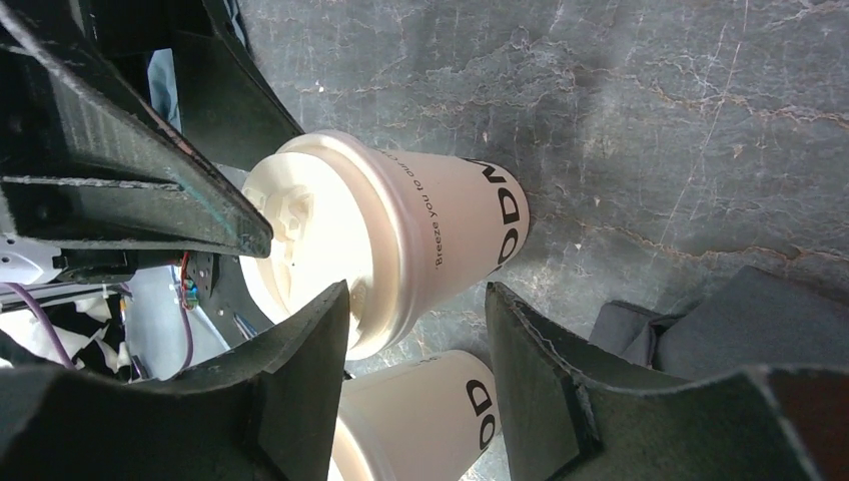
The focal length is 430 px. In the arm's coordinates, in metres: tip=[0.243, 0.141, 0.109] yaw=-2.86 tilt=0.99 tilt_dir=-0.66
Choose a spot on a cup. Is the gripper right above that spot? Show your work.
Cup: pixel (396, 220)
Where the gripper would land: (417, 290)
Offset right in the image ≈ -0.001 m
Offset up in the image ≈ 0.024 m
Image right, in the arm's axes = (cos(yaw), sin(yaw)) = (cos(-2.86), sin(-2.86)) = (-0.961, -0.278)
Image up, in the arm's axes = (-sin(yaw), cos(yaw)) = (0.278, -0.961)
Move = offset right × image right + offset up × image up = -0.001 × (-0.961, -0.278) + 0.024 × (0.278, -0.961) = (0.008, -0.023) m
Target = tip + move = (0.243, 0.141) + (0.008, -0.023) = (0.251, 0.118) m
Length of the move = √(0.008² + (-0.023)²) = 0.024 m
Lined up (within 0.02 m)? 0.024 ≥ 0.02, so no
